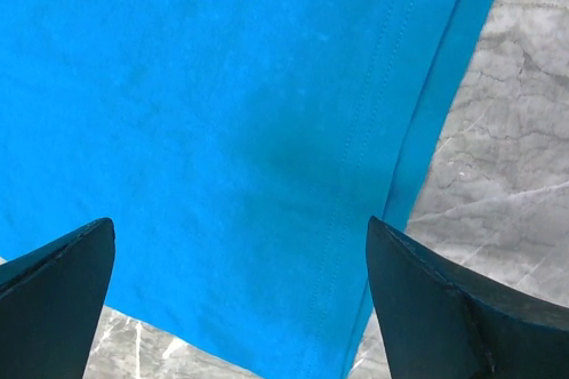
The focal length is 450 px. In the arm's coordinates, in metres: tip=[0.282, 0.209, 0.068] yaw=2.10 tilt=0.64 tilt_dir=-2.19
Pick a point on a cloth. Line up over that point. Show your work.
Cloth: pixel (225, 79)
Going straight down, the gripper lands at: (280, 179)
Error right in the picture: about -0.024 m
Error up in the picture: about 0.043 m
Picture right, in the arm's axes = (cos(yaw), sin(yaw)) = (cos(2.10), sin(2.10)) = (-0.505, 0.863)
Picture up, in the arm's axes = (-sin(yaw), cos(yaw)) = (-0.863, -0.505)
Move = error right * picture right + error up * picture up = -0.024 * (-0.505, 0.863) + 0.043 * (-0.863, -0.505) = (-0.025, -0.042) m
Target = tip + move = (0.282, 0.209) + (-0.025, -0.042) = (0.257, 0.167) m
Distance to move = sqrt((-0.025)^2 + (-0.042)^2) = 0.049 m
Lined up before moving (within 0.02 m)? 0.049 >= 0.02, so no
